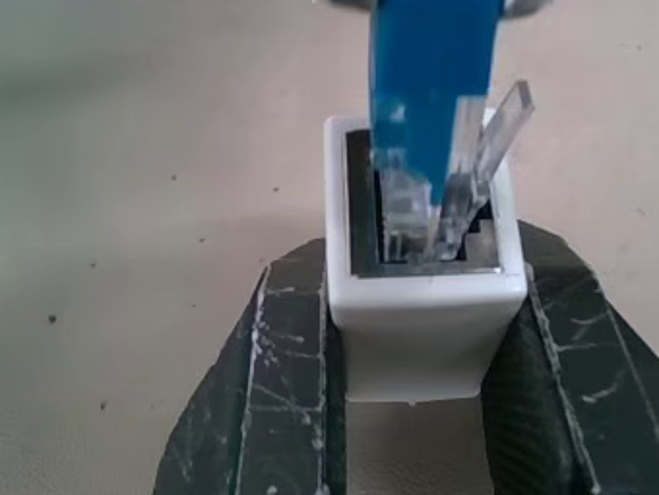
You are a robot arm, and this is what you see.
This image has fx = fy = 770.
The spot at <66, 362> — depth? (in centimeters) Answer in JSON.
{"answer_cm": 10.3}

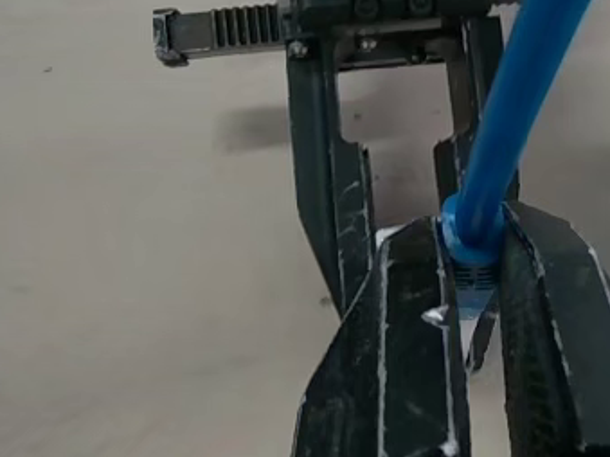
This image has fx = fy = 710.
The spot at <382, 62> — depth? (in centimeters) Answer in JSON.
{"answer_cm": 15.4}

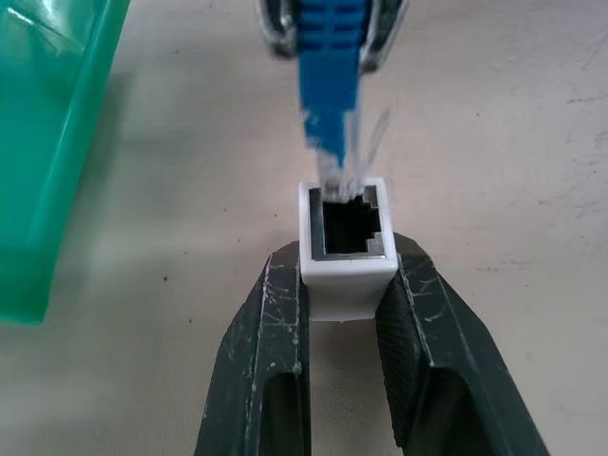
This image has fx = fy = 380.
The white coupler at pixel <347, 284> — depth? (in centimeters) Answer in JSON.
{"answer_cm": 7.6}

